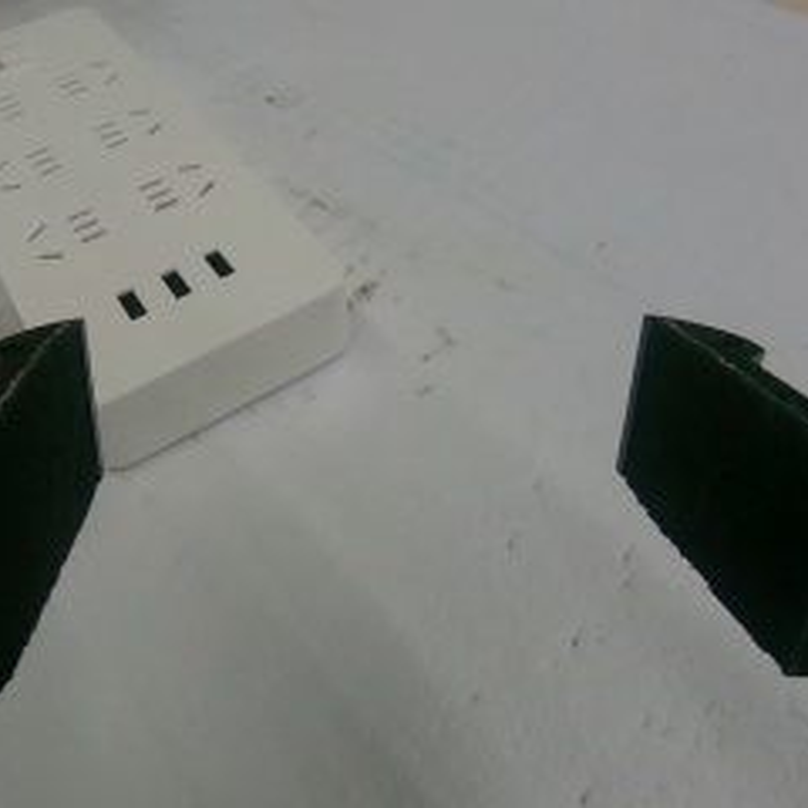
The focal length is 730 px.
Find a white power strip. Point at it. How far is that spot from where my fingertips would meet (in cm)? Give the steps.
Where the fingertips would meet: at (359, 445), depth ≈ 11.2 cm
White power strip: at (143, 240), depth ≈ 22.4 cm
Forward = object depth - fingertip depth = 22.4 - 11.2 = 11.2 cm
Right of the fingertips ≈ -5.7 cm
Down from the fingertips ≈ -5.6 cm
Total distance = sqrt(forward^2 + right^2 + down^2) = sqrt(11.2^2 + (-5.7)^2 + (-5.6)^2) = 13.8 cm
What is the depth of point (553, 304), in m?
0.23
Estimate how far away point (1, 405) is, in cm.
8.4
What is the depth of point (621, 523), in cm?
18.8
